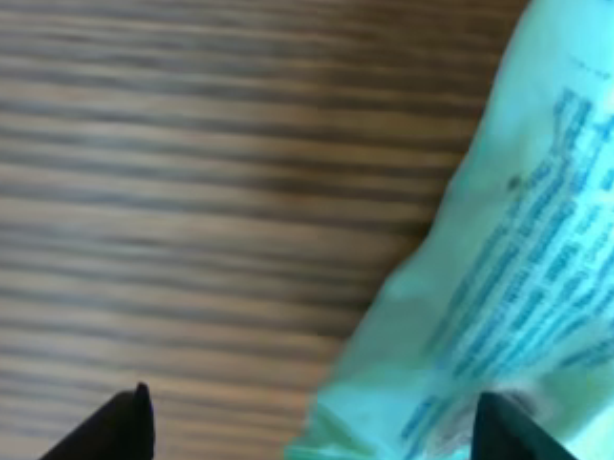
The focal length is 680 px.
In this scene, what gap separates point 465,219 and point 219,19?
0.046 metres

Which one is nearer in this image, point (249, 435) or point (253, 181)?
point (253, 181)

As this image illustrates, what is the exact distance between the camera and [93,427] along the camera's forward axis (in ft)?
0.267

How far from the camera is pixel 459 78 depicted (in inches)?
3.62

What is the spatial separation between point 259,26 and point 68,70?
3.0 centimetres

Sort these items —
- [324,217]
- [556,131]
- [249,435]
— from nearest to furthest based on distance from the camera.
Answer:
[556,131] → [324,217] → [249,435]

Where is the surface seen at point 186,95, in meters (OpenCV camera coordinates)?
(-0.018, -0.020, 0.099)

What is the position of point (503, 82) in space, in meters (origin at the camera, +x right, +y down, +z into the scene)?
(0.026, -0.020, 0.089)

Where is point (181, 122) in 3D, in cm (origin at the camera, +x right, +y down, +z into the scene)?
(-1.9, -1.6, 10.3)

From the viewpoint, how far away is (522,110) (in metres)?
0.089

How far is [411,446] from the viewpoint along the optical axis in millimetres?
123

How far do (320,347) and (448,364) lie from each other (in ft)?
0.091

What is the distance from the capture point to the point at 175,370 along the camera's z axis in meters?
0.141

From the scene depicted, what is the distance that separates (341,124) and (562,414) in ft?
0.197

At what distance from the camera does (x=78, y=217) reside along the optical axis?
0.118 metres

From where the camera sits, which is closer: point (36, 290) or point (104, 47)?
point (104, 47)

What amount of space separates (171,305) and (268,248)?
25 mm

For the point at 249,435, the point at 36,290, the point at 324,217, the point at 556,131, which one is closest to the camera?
the point at 556,131

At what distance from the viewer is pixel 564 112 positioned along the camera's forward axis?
86mm

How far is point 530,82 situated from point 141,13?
53mm

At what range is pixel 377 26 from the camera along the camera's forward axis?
8.9cm

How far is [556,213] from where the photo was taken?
0.094 meters

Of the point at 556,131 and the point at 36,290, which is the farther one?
the point at 36,290
